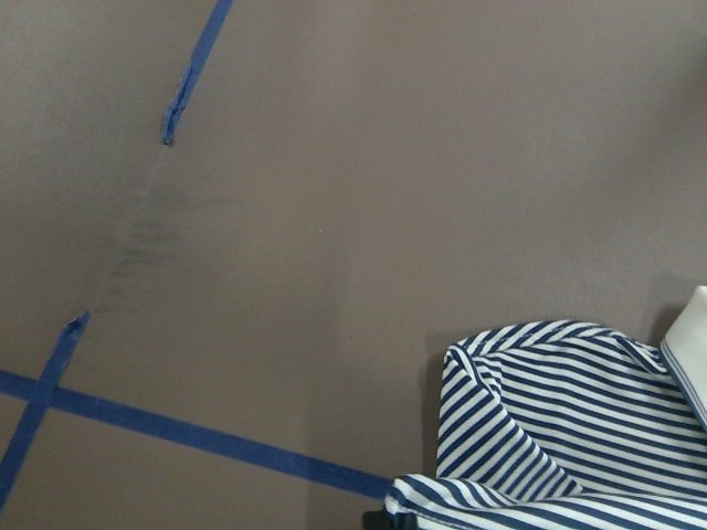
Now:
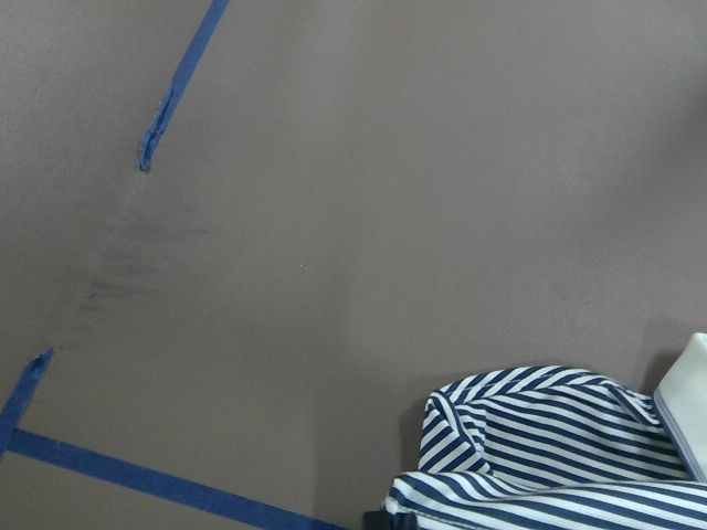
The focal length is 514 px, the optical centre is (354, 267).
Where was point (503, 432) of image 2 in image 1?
[517, 383]
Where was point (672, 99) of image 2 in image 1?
[672, 68]
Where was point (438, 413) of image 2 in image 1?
[456, 364]
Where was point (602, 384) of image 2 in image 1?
[611, 336]
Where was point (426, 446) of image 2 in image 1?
[447, 394]
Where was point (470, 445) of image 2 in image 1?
[488, 392]
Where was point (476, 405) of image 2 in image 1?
[492, 358]
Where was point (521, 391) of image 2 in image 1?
[534, 344]
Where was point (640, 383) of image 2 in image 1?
[647, 336]
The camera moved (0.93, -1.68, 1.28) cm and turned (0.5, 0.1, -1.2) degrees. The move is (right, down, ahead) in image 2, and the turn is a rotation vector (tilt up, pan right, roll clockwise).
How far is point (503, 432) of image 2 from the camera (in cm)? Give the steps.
Same point in image 1: (517, 383)
Lens distortion: small
With the camera's turn undone = (517, 383) rotated by (-0.5, -0.1, 1.2) degrees = (514, 391)
Shift in y = 391 - 432 = -41 px
Pixels from centre = 391 - 267 = 124 px
Depth = (focal length · move down - pixels from centre · move ahead) / shift = (514 · (-1.68) - 124 · 1.28) / (-41) = (-863.52 - 158.72) / (-41) = -1022.24 / (-41) = 24.9 cm
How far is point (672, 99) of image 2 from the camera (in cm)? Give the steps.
Same point in image 1: (672, 68)
Lens distortion: small
With the camera's turn undone = (672, 68) rotated by (-0.5, -0.1, 1.2) degrees = (674, 80)
Shift in y = 80 - 99 = -19 px
Pixels from centre = 80 - 267 = -187 px
Depth = (focal length · move down - pixels from centre · move ahead) / shift = (514 · (-1.68) - (-187) · 1.28) / (-19) = (-863.52 - (-239.36)) / (-19) = -624.16 / (-19) = 32.9 cm
